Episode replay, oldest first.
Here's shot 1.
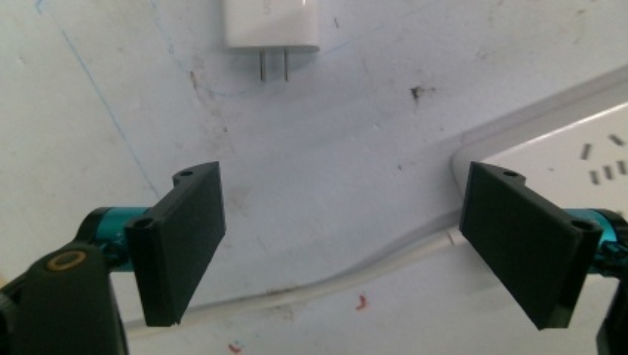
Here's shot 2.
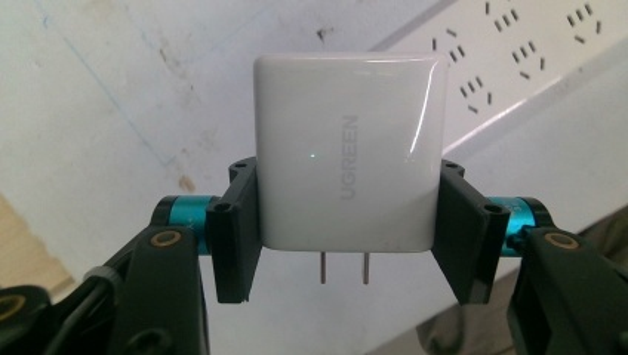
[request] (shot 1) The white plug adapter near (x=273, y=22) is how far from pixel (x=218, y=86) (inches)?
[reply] 2.1
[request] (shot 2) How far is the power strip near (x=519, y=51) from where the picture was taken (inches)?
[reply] 8.7
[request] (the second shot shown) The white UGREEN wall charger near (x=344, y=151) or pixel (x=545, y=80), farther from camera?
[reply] pixel (x=545, y=80)
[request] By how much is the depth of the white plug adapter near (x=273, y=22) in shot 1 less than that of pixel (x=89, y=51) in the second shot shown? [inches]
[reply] 4.2
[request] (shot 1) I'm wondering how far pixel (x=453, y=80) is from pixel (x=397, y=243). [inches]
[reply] 3.9
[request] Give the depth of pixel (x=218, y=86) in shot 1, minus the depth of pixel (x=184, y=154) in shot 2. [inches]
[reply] -3.3
